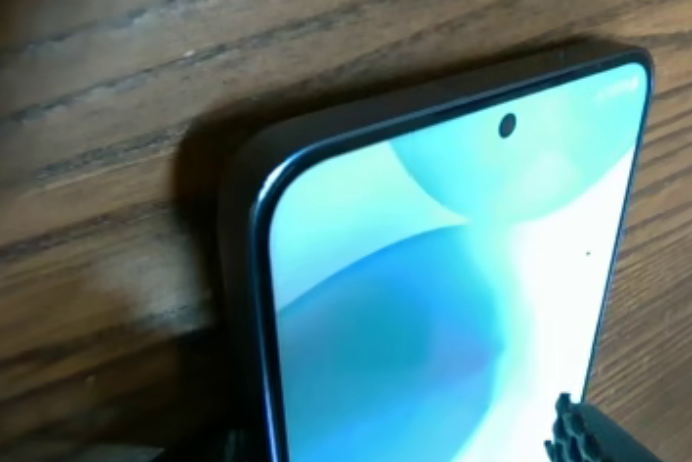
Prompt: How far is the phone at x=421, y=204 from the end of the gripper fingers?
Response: My estimate: 0.036 metres.

